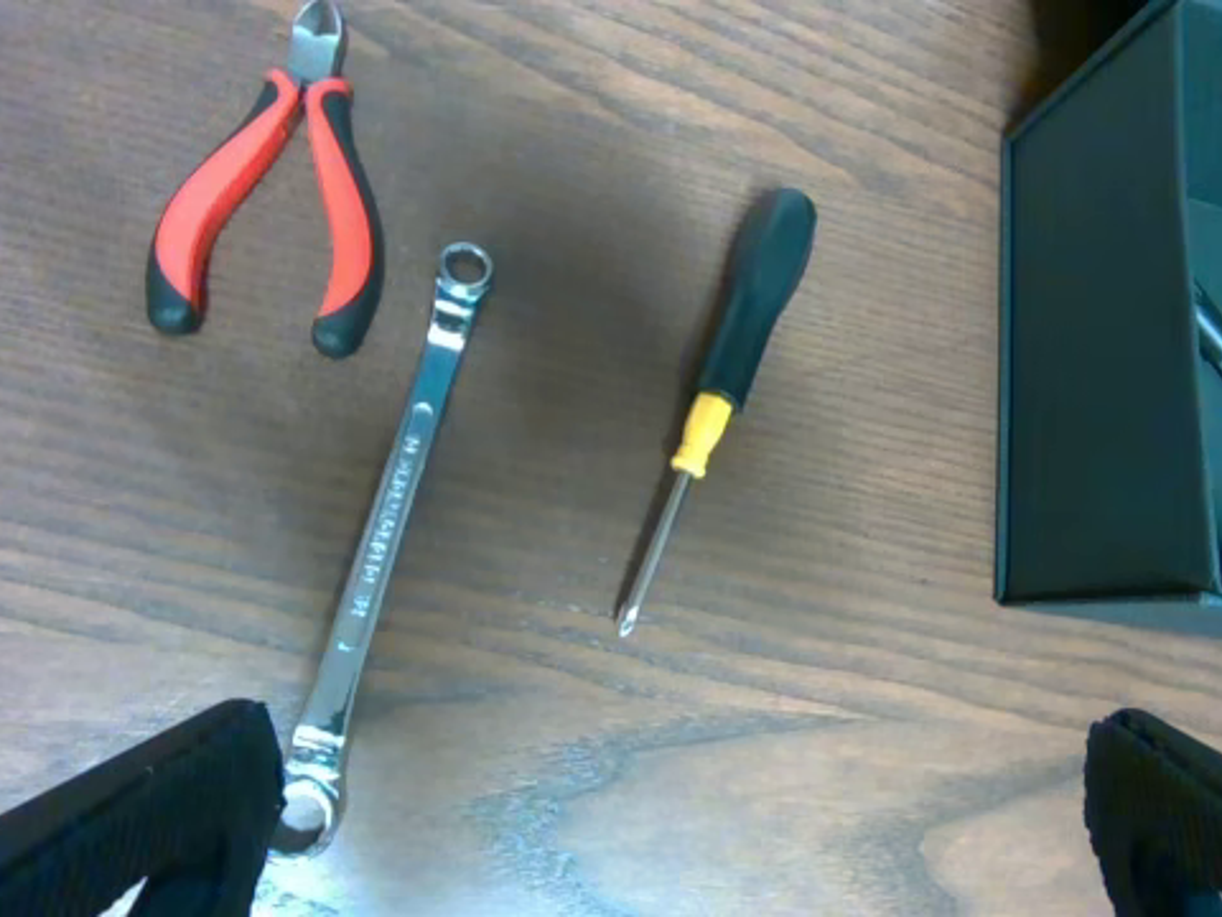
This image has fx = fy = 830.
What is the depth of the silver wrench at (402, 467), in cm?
21.7
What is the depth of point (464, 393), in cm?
23.8
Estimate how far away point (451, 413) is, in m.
0.236
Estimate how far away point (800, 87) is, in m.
0.295
